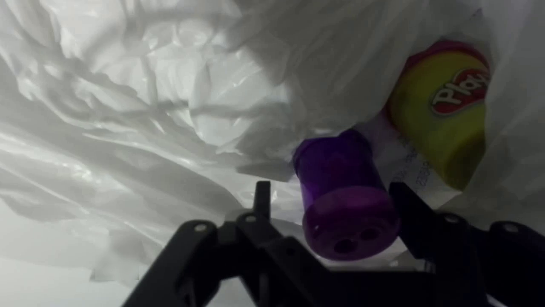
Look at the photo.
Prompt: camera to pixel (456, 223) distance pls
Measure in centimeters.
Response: 12.1 centimetres.

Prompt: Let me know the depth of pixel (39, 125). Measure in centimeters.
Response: 16.7 centimetres.

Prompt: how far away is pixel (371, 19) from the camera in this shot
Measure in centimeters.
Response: 14.0 centimetres.

